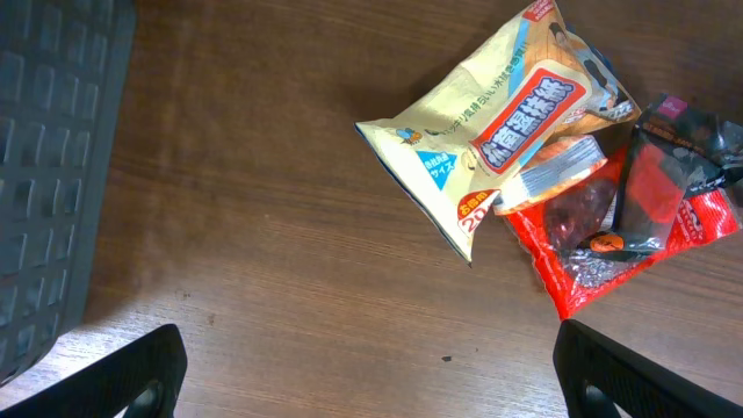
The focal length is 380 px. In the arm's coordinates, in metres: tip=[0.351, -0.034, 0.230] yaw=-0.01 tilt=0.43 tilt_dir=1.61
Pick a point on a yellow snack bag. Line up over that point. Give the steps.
Yellow snack bag: pixel (532, 91)
Spot straight below the gripper: (378, 241)
Error right in the picture ≈ 0.115 m
Error up in the picture ≈ 0.119 m
Picture right, in the arm's axes = (cos(yaw), sin(yaw)) = (cos(-0.01), sin(-0.01)) = (1.000, -0.010)
Picture up, in the arm's axes = (-sin(yaw), cos(yaw)) = (0.010, 1.000)
Move = error right × picture right + error up × picture up = 0.115 × (1.000, -0.010) + 0.119 × (0.010, 1.000) = (0.116, 0.118) m
New position = tip + move = (0.351, -0.034) + (0.116, 0.118) = (0.467, 0.084) m
Length of the move = √(0.116² + 0.118²) = 0.165 m
Lined up already (within 0.02 m)? 0.165 ≥ 0.02, so no
